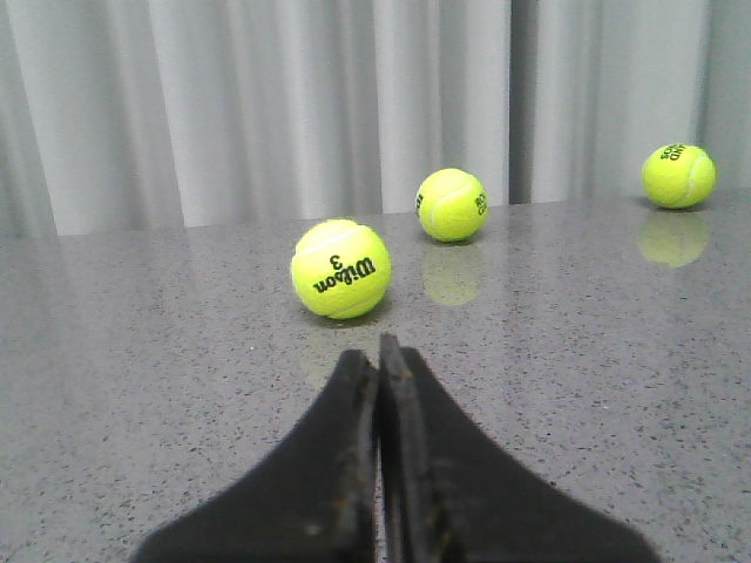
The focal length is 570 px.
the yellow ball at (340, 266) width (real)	7 centimeters.
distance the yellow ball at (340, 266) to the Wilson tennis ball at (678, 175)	39 centimeters.
